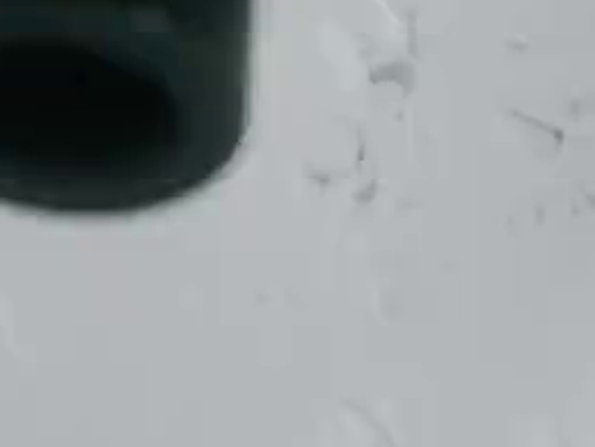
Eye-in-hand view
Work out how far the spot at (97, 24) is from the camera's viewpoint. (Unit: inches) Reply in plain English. Looks like 2.6 inches.
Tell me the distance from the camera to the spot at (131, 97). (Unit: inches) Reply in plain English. The camera is 3.1 inches from the spot at (131, 97).
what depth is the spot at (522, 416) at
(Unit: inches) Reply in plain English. Estimated at 9.3 inches.
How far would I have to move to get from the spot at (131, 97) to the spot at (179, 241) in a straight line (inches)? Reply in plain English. ~5.9 inches
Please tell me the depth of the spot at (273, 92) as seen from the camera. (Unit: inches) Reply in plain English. Roughly 8.5 inches.
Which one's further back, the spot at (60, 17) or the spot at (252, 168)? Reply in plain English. The spot at (252, 168) is the more distant one.
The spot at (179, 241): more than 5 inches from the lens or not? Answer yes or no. yes
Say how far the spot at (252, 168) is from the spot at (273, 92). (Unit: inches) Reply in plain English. About 0.7 inches, straight-line.
